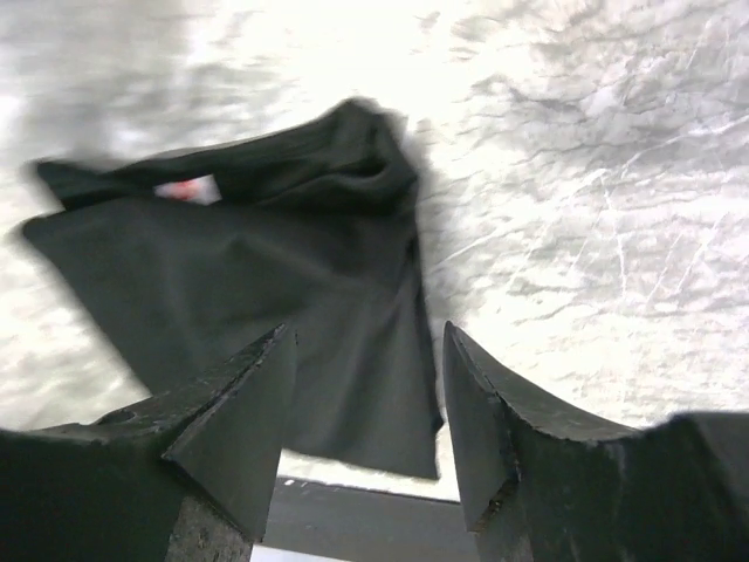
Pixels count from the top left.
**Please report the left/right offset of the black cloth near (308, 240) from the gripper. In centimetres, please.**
3.0 cm left

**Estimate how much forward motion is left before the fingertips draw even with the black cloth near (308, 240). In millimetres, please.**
68 mm

